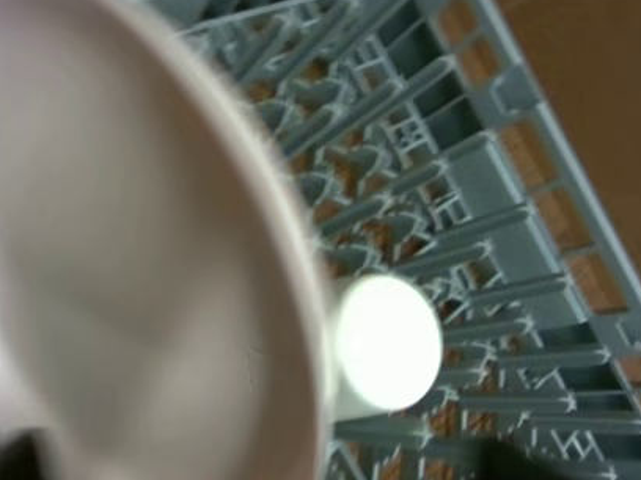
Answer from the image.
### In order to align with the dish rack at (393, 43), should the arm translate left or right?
right

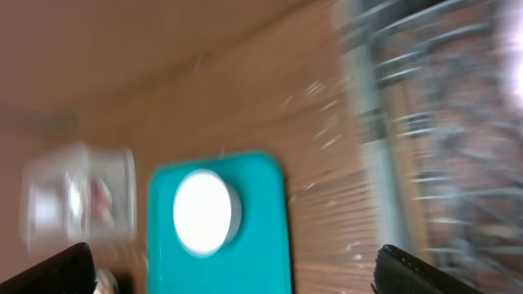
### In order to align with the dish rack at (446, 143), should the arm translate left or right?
right

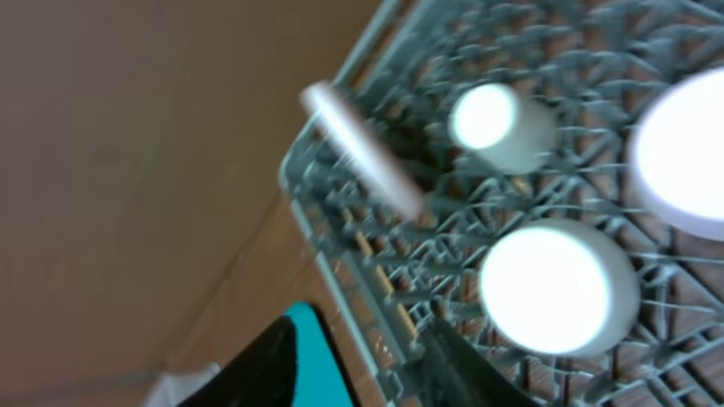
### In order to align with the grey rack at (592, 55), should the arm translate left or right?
right

